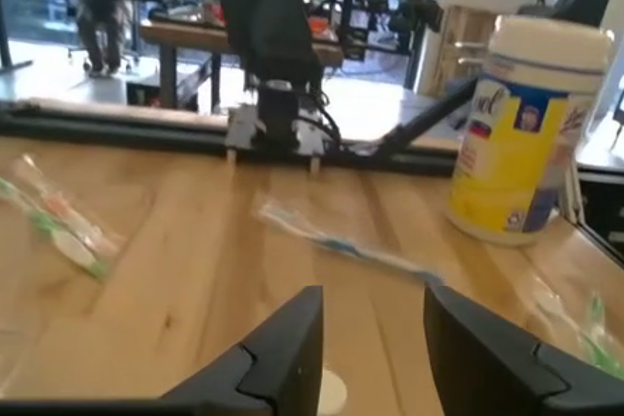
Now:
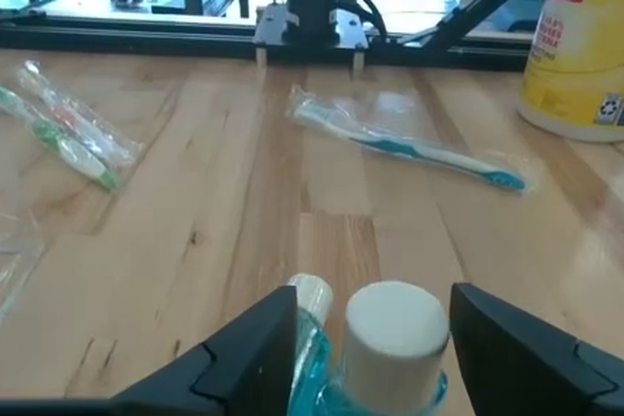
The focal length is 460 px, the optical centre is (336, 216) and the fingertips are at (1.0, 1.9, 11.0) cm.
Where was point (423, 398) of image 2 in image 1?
out of view
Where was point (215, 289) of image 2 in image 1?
[185, 367]
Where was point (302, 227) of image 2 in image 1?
[259, 315]
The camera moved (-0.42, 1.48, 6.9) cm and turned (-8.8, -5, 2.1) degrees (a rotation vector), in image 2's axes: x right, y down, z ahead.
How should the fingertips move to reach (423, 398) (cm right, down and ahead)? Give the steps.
In image 1: out of view, so can't triangulate
Depth by eye ≈ 9.7 cm
Right of the camera = (x − centre x) × depth / focal length = (423 − 336) × 9.7 / 460 = 1.8 cm
Down from the camera = (y − centre y) × depth / focal length = (398 − 216) × 9.7 / 460 = 3.8 cm
Offset = (right, down, depth) − fingertips = (1.8, 3.8, 9.7) − (1.0, 1.9, 11.0) = (0.8, 1.9, -1.3) cm
Between the fingers? maybe
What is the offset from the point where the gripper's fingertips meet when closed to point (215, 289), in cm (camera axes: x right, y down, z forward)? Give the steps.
In image 1: (185, 367)
Lens distortion: small
With the camera's turn undone = (185, 367) rotated by (8.8, 5, -2.1) degrees = (237, 294)
Shift in x = 237 − 215 = 22 px
Pixels from centre = 237 − 336 = -99 px
Depth = (focal length × move right − pixels from centre × move ahead) / shift = (460 × (-0.42) − (-99) × 6.9) / 22 = (-193.2 − (-683.1)) / 22 = 489.9 / 22 = 22.3 cm
Right of the camera = (x − centre x) × depth / focal length = (215 − 336) × 22.3 / 460 = -5.9 cm
Down from the camera = (y − centre y) × depth / focal length = (289 − 216) × 22.3 / 460 = 3.5 cm
Offset = (right, down, depth) − fingertips = (-5.9, 3.5, 22.3) − (1.0, 1.9, 11.0) = (-6.9, 1.6, 11.3) cm
Between the fingers? no
